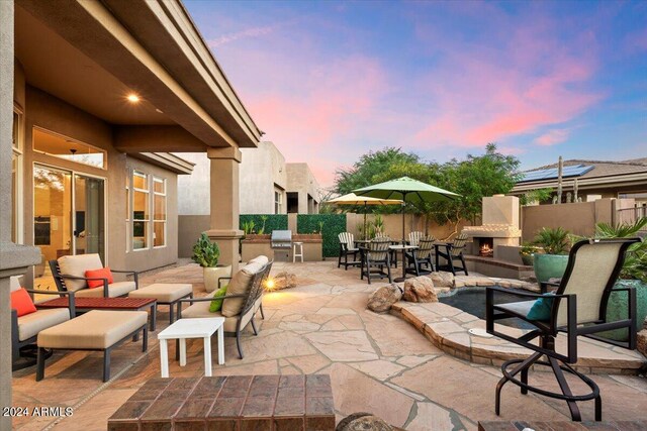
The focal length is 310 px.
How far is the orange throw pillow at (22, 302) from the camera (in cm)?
312.5
